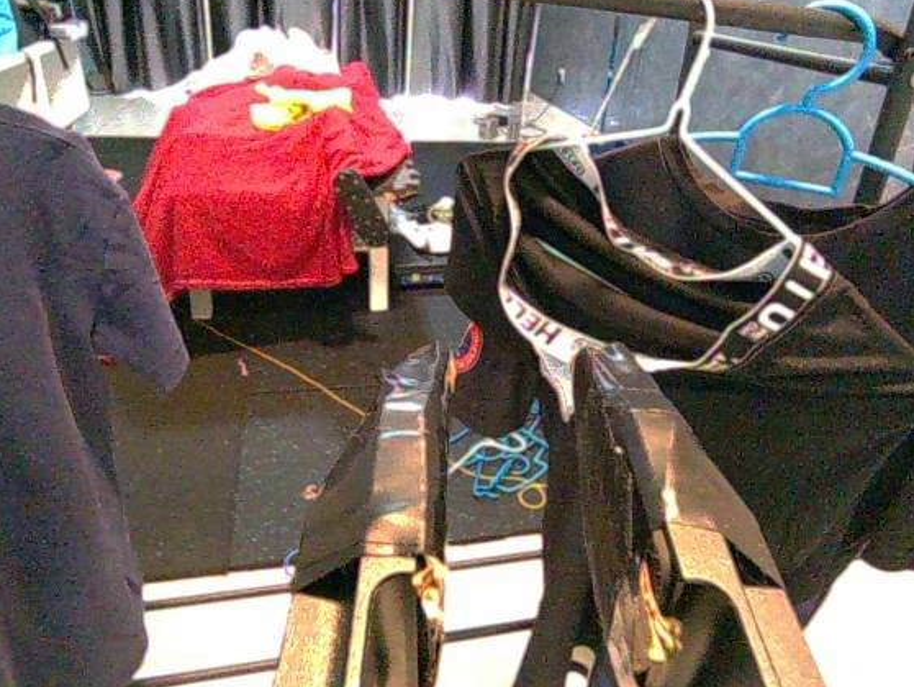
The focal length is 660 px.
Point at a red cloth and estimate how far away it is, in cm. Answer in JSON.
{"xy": [235, 181], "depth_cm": 134.1}
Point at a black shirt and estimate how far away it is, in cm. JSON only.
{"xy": [38, 274], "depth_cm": 44.5}
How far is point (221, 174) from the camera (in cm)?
134.2
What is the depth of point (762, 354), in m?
0.389
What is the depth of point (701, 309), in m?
0.421
